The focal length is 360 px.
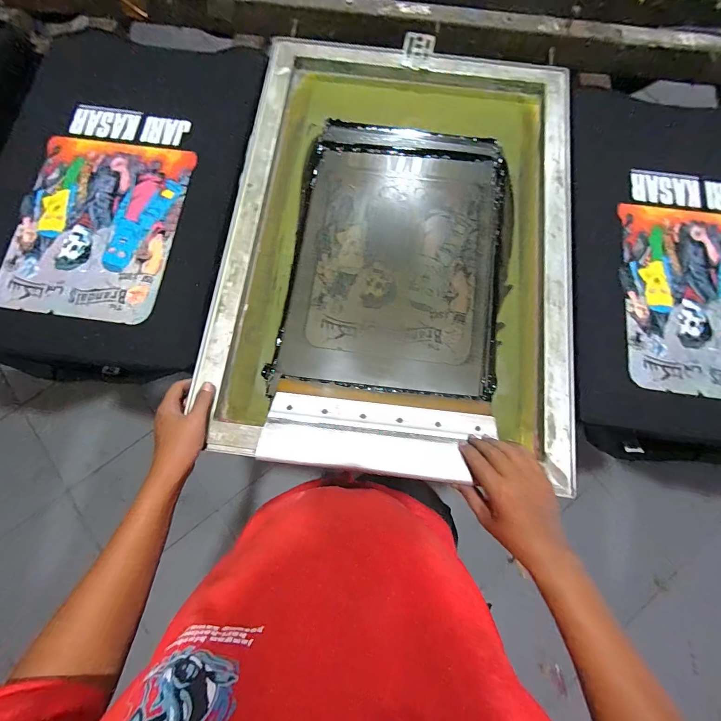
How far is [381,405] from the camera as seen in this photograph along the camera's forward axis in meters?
0.496

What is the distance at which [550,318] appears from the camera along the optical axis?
1.721 ft

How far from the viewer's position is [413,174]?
0.616 meters

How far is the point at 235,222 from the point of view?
556 mm

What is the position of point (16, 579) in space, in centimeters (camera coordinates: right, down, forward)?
(-130.0, 82.7, 135.4)

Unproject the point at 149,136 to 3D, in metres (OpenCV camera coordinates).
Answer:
(-0.364, -0.387, 0.619)

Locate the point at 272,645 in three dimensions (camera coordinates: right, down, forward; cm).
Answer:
(-5.5, 17.9, 22.5)

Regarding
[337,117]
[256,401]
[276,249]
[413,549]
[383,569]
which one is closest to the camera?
[383,569]

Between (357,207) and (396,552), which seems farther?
(357,207)

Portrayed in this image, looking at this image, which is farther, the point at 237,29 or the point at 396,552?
the point at 237,29

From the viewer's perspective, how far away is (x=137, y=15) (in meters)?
0.669

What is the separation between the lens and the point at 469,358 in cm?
53.2

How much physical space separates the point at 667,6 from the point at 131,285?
1069 millimetres

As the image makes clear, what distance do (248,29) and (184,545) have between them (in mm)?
1397

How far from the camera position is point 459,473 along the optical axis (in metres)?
0.427

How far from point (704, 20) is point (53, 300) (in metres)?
1.243

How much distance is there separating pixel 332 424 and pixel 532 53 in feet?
2.458

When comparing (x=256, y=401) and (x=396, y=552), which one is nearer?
(x=396, y=552)

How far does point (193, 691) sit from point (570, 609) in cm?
33.6

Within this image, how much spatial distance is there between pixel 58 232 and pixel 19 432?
1313 mm

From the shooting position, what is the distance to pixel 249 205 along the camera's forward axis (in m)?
0.557

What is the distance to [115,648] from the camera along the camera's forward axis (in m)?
0.344

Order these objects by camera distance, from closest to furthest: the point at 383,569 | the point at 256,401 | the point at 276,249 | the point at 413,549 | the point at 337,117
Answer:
the point at 383,569, the point at 413,549, the point at 256,401, the point at 276,249, the point at 337,117
